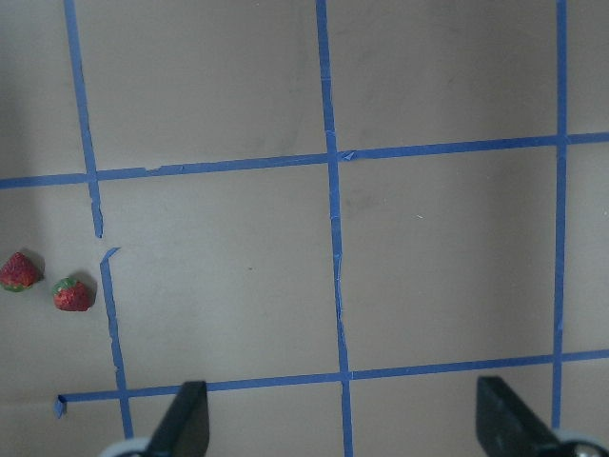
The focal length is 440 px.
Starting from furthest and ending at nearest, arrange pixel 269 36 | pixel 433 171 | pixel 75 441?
pixel 75 441 > pixel 433 171 > pixel 269 36

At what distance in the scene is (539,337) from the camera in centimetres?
48.9

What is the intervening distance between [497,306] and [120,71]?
1.503ft

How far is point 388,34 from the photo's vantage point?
0.429m

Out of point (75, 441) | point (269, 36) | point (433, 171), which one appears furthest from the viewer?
point (75, 441)

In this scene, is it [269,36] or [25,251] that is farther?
[25,251]

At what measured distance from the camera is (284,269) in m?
0.468

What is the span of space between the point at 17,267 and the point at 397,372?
412 millimetres

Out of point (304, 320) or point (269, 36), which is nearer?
point (269, 36)

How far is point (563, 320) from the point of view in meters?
0.486

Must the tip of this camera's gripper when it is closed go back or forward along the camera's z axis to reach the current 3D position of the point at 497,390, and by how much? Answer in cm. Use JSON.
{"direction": "back", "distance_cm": 2.8}

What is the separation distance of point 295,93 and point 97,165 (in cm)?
21.1

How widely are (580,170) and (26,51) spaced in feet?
1.860

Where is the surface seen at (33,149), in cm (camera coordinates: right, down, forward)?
(-27.1, -8.1, 43.9)

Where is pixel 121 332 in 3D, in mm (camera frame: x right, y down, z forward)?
(-199, 111, 475)

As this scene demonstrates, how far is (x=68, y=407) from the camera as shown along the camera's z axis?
19.26 inches

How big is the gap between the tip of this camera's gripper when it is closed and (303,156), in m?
0.317

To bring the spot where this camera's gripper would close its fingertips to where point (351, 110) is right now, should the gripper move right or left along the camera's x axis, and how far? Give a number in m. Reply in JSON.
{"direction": "right", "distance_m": 0.033}

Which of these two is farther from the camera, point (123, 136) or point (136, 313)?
point (136, 313)

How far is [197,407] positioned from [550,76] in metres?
0.462

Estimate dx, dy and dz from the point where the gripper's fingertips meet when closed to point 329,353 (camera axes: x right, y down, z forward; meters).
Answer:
(0.014, 0.078, 0.325)

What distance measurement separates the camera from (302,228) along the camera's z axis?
46.1cm

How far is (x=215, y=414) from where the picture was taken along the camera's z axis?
495 millimetres

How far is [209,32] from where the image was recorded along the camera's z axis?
42.5 centimetres

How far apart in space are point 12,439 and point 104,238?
0.261 metres

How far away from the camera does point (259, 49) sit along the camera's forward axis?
1.407 feet

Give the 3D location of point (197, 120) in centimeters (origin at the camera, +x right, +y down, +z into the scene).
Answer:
(-10.8, -10.9, 43.9)
